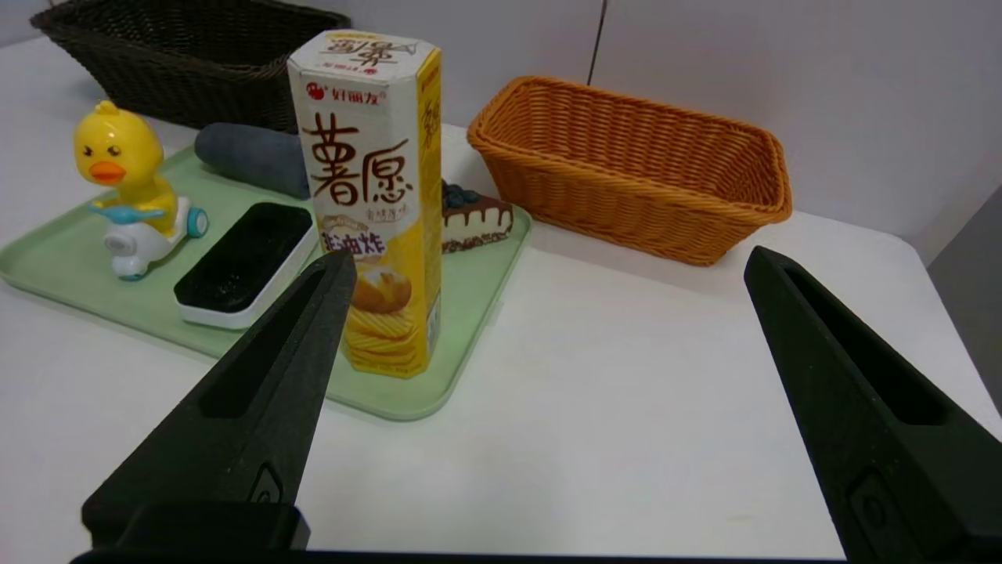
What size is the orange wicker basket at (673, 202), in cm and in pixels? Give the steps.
True span: about 28.4 cm
Edge pixels: (468, 132), (791, 211)
Span in the image = sqrt((791 - 468)^2 + (211 - 132)^2) = 333 px
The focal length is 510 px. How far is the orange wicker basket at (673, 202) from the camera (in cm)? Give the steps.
Depth = focal length * true span / span in the image = 510 * 28.4 / 333 = 43.5 cm
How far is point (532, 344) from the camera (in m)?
0.40
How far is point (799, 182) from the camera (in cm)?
57.5
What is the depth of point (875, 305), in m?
0.48
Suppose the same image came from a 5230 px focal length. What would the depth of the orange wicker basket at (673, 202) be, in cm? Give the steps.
Depth = focal length * true span / span in the image = 5230 * 28.4 / 333 = 446.0 cm
